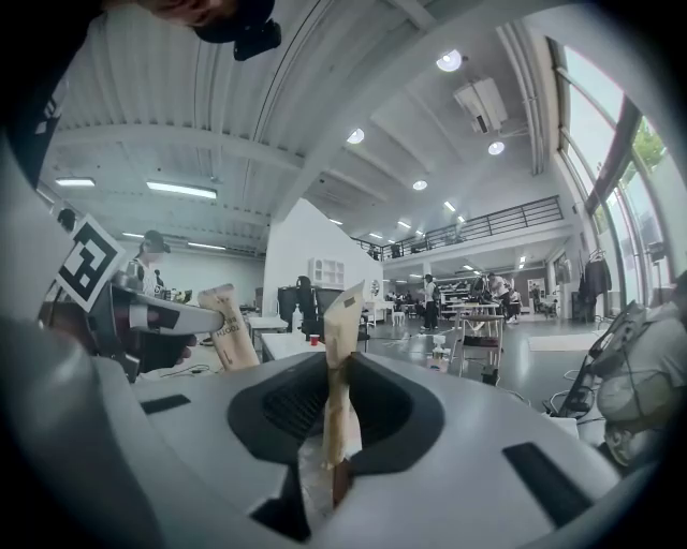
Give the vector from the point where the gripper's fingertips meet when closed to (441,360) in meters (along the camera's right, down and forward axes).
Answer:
(0.311, 0.219, 0.311)

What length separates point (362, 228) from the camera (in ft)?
27.469

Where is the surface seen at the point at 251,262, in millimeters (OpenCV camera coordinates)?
(-2988, -339, 4934)

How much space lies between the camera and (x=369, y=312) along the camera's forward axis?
4.713 m

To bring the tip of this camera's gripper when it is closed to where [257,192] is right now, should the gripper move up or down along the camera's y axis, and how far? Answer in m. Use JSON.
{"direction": "up", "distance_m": 1.448}

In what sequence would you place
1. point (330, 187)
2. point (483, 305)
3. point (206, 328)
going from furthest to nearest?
point (330, 187) → point (483, 305) → point (206, 328)

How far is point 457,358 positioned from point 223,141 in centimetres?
394.0

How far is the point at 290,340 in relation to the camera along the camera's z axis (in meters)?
1.317

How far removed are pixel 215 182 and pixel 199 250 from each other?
3.705m

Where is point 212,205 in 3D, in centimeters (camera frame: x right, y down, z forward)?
(-268.5, -138.4, 267.0)

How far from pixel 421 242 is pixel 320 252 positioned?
438.8 cm

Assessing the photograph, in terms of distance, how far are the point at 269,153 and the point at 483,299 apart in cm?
312.8

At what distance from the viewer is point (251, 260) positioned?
4.944 meters

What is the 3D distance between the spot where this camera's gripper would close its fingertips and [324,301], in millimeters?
1981

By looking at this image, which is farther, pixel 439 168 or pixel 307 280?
pixel 439 168

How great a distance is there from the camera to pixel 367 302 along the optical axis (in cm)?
478.8

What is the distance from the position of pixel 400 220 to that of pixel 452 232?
274.3cm

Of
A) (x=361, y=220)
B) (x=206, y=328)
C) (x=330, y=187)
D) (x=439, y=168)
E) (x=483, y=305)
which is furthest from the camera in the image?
(x=361, y=220)

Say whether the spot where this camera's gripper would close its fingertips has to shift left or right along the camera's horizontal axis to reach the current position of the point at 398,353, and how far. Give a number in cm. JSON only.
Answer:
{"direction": "right", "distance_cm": 87.2}

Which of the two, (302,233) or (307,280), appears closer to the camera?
(307,280)

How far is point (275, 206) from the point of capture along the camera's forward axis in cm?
284.2

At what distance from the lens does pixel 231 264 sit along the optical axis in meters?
4.565

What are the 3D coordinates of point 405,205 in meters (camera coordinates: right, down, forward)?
(2.873, -3.088, 6.872)

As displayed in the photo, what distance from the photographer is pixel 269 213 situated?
3.195 metres

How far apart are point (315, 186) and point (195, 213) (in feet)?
15.283

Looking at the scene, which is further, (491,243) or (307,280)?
(491,243)

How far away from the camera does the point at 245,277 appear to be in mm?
4770
